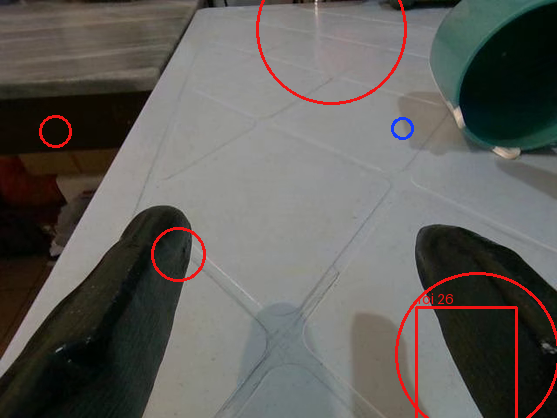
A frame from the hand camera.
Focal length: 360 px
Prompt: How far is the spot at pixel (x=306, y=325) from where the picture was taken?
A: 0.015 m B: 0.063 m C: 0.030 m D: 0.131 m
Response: D

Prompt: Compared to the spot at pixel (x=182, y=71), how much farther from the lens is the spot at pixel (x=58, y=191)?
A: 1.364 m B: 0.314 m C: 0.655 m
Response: C

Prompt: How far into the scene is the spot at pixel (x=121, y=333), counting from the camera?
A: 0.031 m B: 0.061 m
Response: B

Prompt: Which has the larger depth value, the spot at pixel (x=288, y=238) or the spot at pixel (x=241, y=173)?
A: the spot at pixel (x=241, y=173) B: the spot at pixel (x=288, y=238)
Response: A

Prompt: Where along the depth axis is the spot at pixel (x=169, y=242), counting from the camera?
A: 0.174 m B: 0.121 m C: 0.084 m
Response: C

